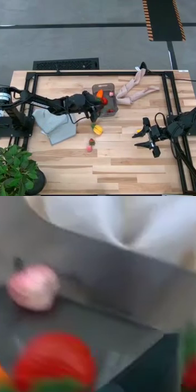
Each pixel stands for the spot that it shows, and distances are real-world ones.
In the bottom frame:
distance from pixel (73, 353) to pixel (20, 348) is roughly 2.0in
From where the picture was taken, pixel (20, 348) is about 9.3in away.
The distance from the camera to pixel (78, 366) is 7.6in.
Pixel (31, 223) and pixel (73, 353) differ in depth, and the closer of them is pixel (73, 353).
The estimated depth of pixel (96, 355) from the camera is 9.2in.
The distance between the camera and pixel (60, 257) comes out to 9.9in.
